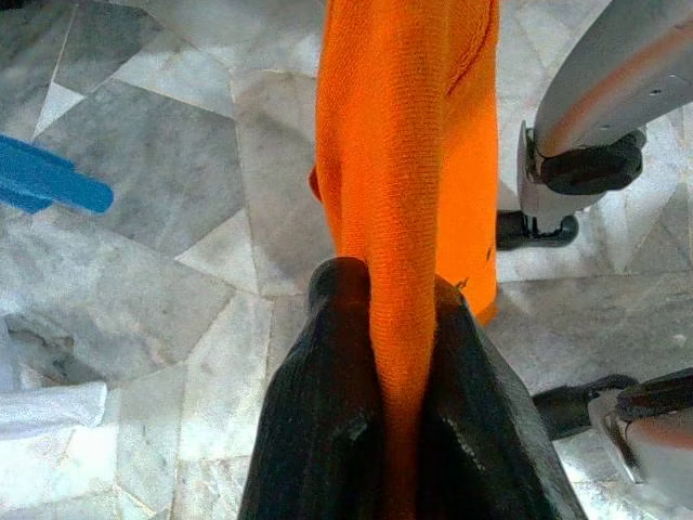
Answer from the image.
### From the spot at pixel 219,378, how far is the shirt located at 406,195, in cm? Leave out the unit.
75.1

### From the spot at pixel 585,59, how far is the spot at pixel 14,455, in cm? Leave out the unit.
104.3

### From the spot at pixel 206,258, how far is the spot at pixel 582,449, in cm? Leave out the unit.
68.0

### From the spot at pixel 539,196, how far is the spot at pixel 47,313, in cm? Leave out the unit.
88.8

